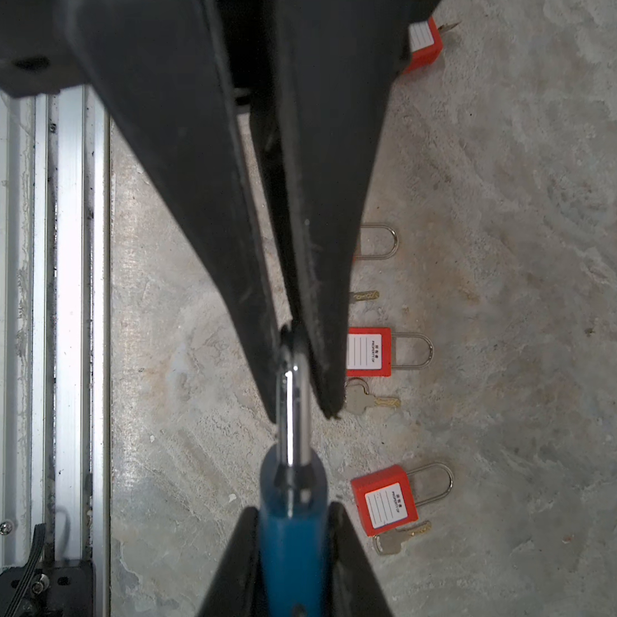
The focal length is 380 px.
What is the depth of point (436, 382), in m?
0.341
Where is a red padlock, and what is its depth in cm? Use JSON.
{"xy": [369, 353], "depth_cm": 31.7}
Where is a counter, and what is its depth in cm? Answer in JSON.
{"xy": [580, 297], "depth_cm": 35.2}
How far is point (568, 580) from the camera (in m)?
0.342
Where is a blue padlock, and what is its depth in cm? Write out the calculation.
Position in the image: (292, 534)
Opposite edges: (261, 472), (324, 472)
Apparent span = 324 - 261 = 63 px
Real span ≈ 1.2 cm
Depth = focal length · real span / apparent span = 380 · 1.2 / 63 = 7.2 cm
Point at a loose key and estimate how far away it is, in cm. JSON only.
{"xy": [359, 405], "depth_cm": 33.3}
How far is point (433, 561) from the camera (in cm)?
33.5
